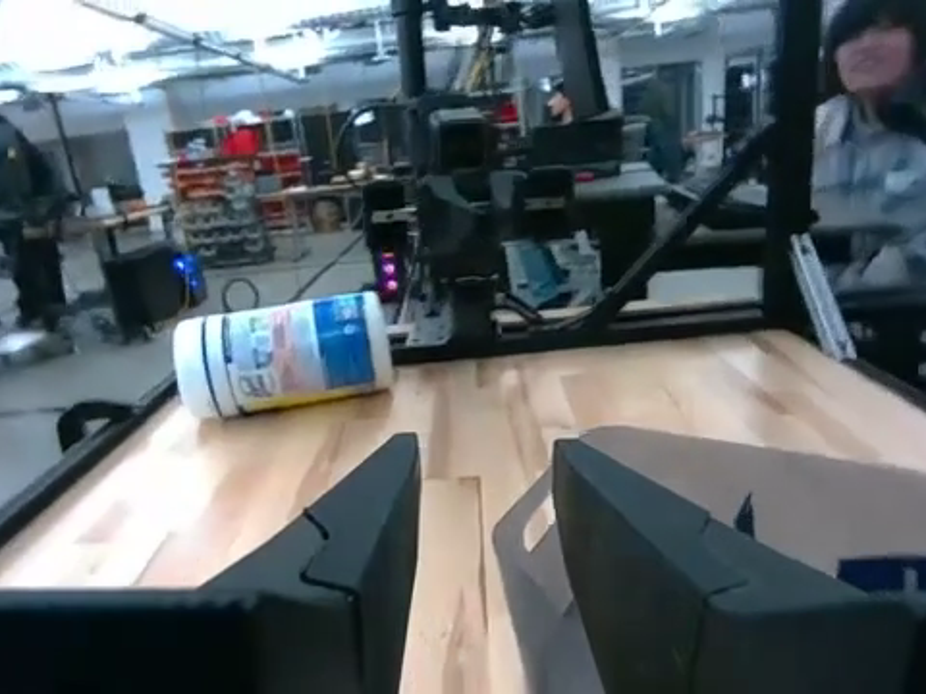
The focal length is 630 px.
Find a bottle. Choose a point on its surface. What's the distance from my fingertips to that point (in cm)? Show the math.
Where the fingertips would meet: at (487, 461), depth ≈ 11.0 cm
Bottle: at (290, 355), depth ≈ 47.4 cm
Ahead = object depth − fingertip depth = 47.4 − 11.0 = 36.4 cm
Right of the fingertips ≈ -11.6 cm
Down from the fingertips ≈ -1.7 cm
Distance = √(ahead² + right² + down²) = √(36.4² + (-11.6)² + (-1.7)²) = 38.2 cm
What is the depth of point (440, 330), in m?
0.571
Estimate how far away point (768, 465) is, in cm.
33.7
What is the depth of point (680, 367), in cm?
48.0
